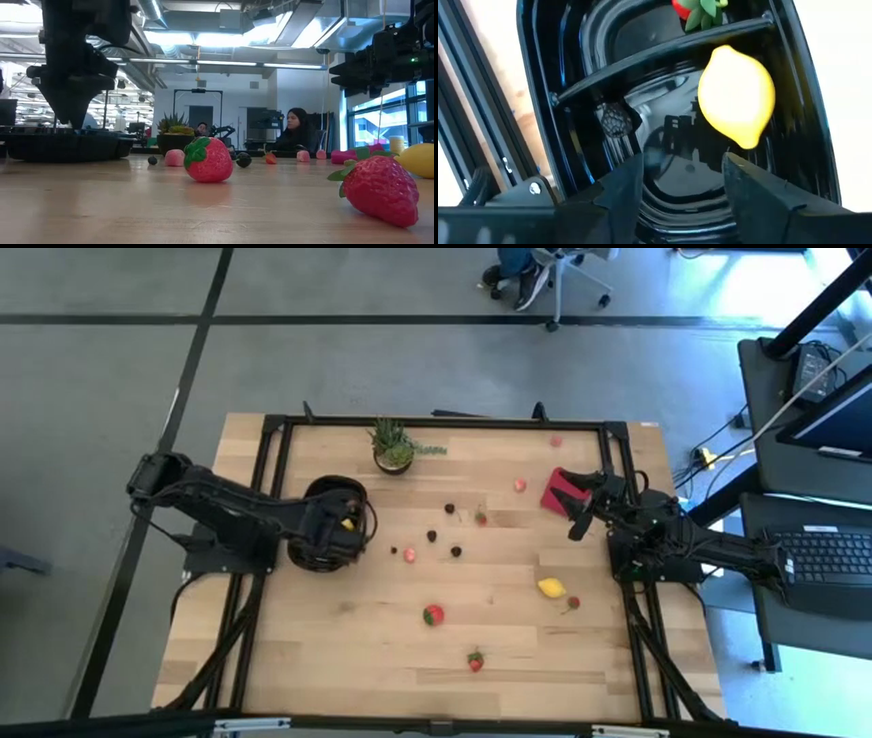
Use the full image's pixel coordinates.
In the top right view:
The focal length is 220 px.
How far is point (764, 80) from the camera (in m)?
0.115
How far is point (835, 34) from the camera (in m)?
0.142
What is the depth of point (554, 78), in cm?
14.9
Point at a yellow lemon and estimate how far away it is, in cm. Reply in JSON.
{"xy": [736, 95], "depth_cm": 11.7}
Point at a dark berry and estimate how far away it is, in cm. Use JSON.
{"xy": [616, 120], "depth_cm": 16.4}
